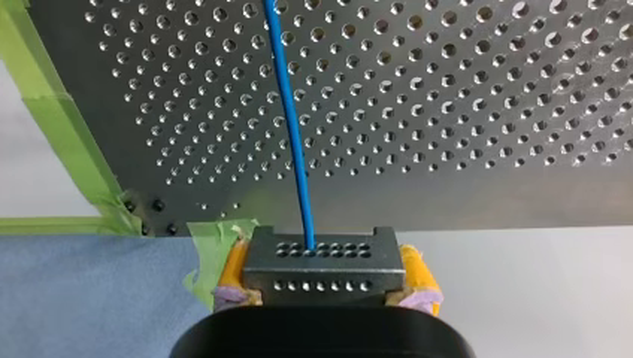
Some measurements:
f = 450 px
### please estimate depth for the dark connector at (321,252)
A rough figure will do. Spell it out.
twelve centimetres

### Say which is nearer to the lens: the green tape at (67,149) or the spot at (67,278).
the green tape at (67,149)

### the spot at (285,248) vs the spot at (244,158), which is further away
the spot at (244,158)

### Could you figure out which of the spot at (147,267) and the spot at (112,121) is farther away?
the spot at (147,267)

